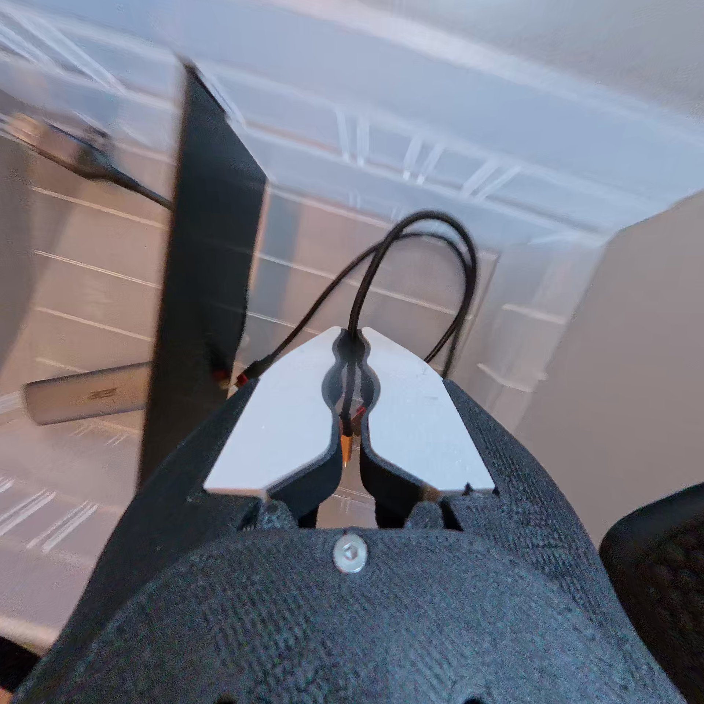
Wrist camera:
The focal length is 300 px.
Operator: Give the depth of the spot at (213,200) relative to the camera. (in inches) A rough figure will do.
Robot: around 4 in
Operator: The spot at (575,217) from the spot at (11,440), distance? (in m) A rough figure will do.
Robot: around 0.31 m
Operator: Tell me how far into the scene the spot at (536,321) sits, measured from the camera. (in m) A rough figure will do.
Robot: around 0.12 m
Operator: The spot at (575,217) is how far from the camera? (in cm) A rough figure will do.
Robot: around 11 cm
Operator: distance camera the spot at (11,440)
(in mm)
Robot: around 179 mm
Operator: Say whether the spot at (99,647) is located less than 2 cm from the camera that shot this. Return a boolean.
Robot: false
